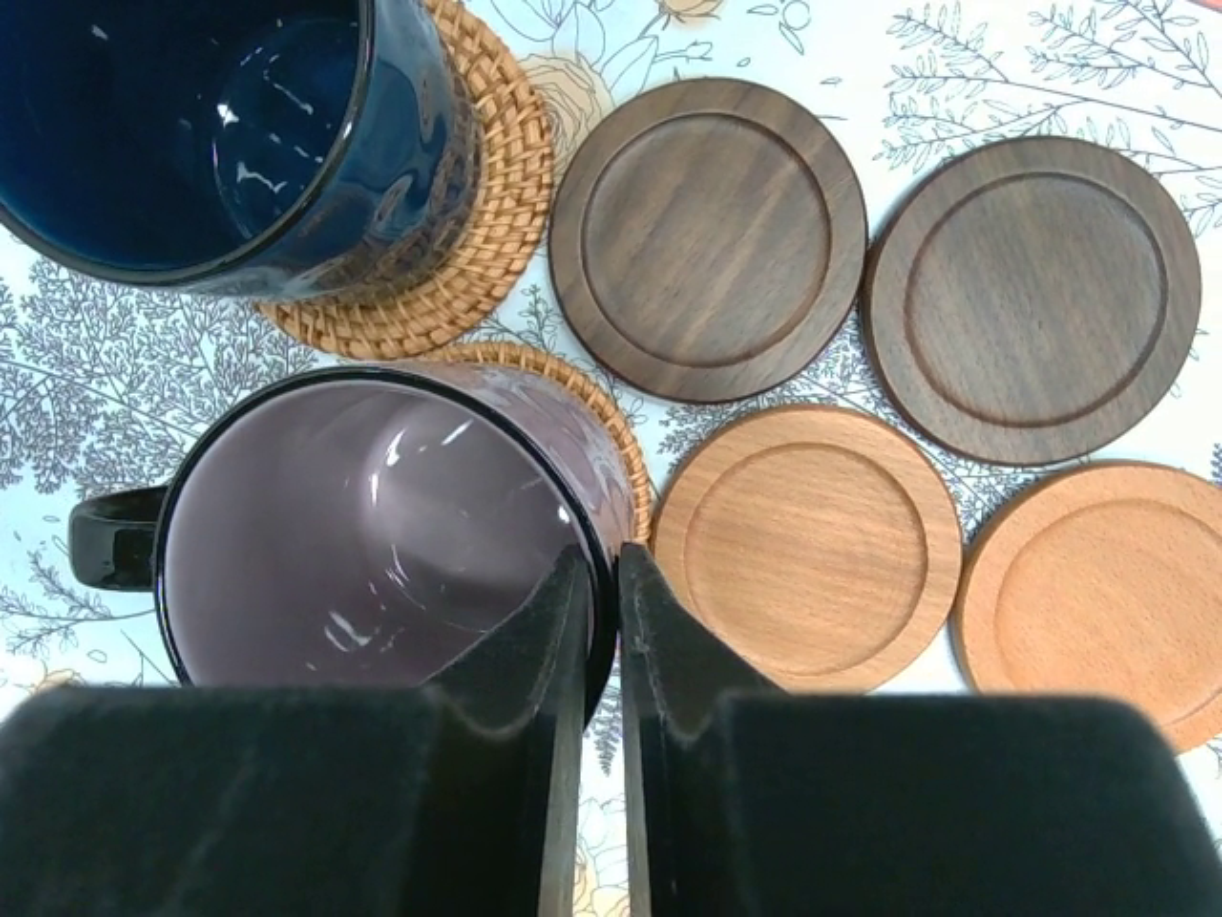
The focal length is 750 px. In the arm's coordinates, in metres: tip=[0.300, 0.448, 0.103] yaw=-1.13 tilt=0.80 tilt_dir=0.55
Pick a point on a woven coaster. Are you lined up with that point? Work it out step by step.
Woven coaster: at (392, 319)
Going straight down, the gripper lands at: (618, 540)
Offset right in the picture ~ -0.073 m
Offset up in the picture ~ 0.056 m
Picture right, in the arm's axes = (cos(yaw), sin(yaw)) = (cos(-1.13), sin(-1.13)) = (0.427, -0.904)
Picture up, in the arm's axes = (-sin(yaw), cos(yaw)) = (0.904, 0.427)
Move = offset right * picture right + offset up * picture up = -0.073 * (0.427, -0.904) + 0.056 * (0.904, 0.427) = (0.019, 0.090) m
Goal = tip + move = (0.300, 0.448) + (0.019, 0.090) = (0.319, 0.538) m
Distance to move = sqrt(0.019**2 + 0.090**2) = 0.092 m
Lined up (within 0.02 m)? 0.092 >= 0.02, so no
